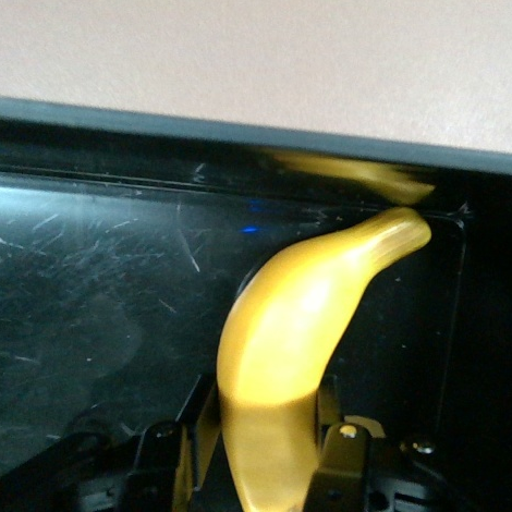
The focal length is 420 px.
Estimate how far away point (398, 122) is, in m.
0.17
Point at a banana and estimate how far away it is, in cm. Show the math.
Pixel: (290, 338)
Edge pixels: (233, 479), (353, 226)
Apparent size = √((353 − 233)² + (479 − 226)²) = 280 px
Real size ≈ 9.1 cm
Distance = focal length × real size / apparent size = 420 × 9.1 / 280 = 13.7 cm
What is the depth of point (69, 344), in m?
0.17
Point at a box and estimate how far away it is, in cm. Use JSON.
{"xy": [159, 131], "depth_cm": 9.0}
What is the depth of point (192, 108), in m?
0.17
